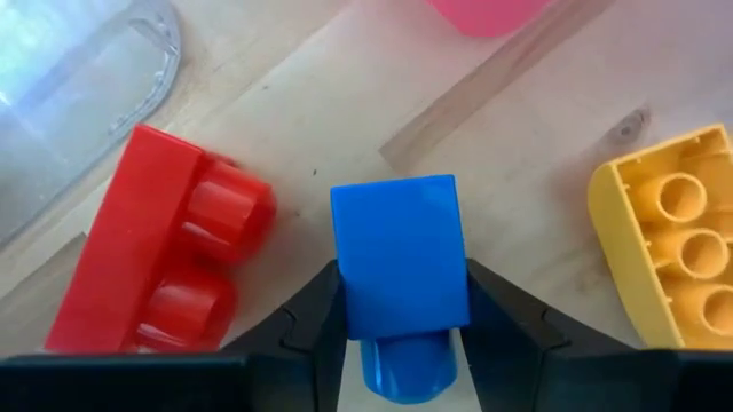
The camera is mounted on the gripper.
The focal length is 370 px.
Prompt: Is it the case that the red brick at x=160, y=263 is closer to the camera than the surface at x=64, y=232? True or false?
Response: true

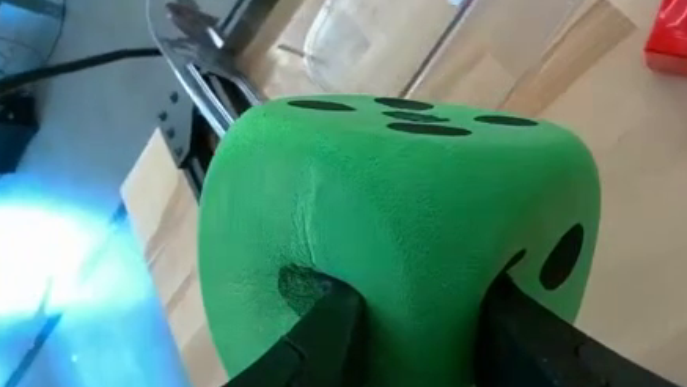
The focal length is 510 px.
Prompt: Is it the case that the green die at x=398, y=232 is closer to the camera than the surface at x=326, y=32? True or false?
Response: true

